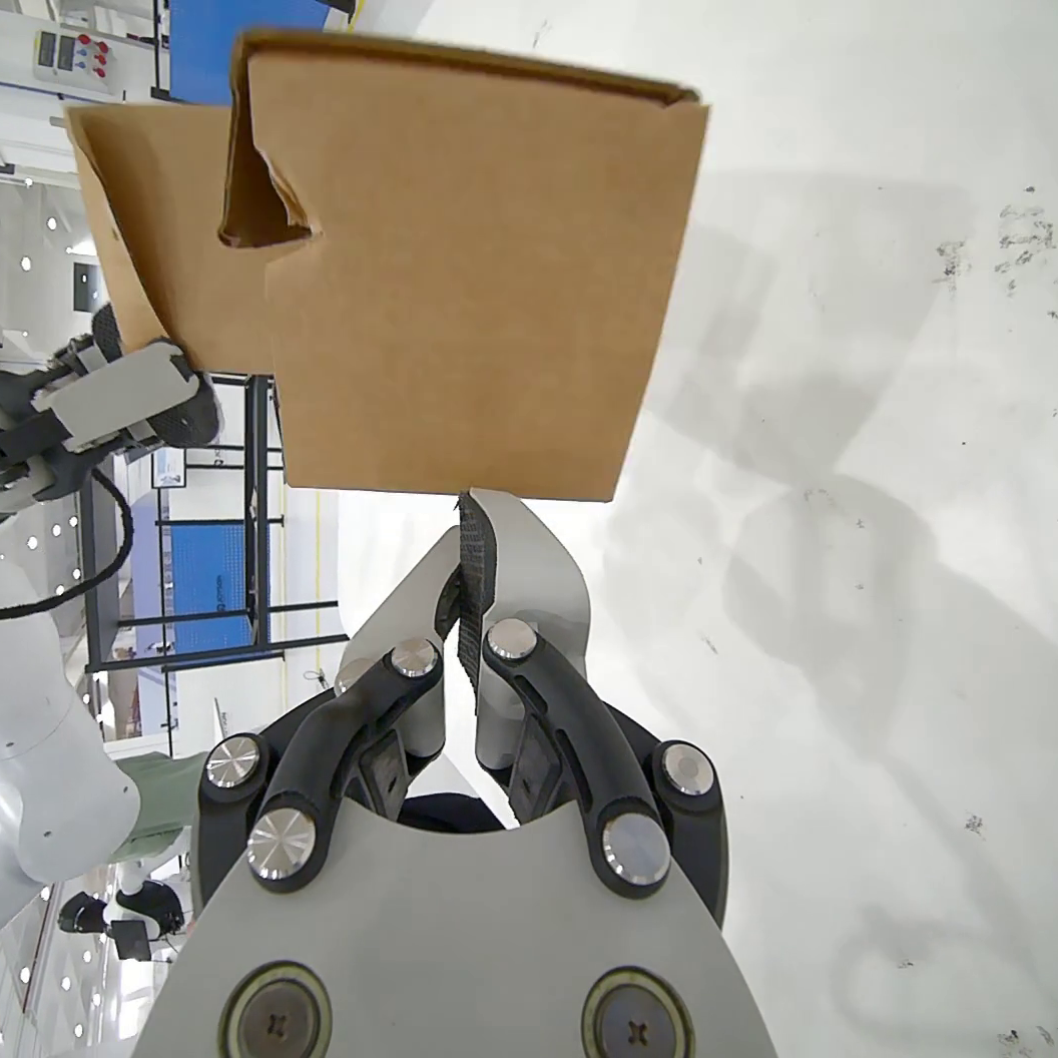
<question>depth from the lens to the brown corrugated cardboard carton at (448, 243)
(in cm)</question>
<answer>10.1 centimetres.</answer>
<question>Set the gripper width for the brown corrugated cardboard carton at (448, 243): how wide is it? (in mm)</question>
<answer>Maybe 94 millimetres.</answer>
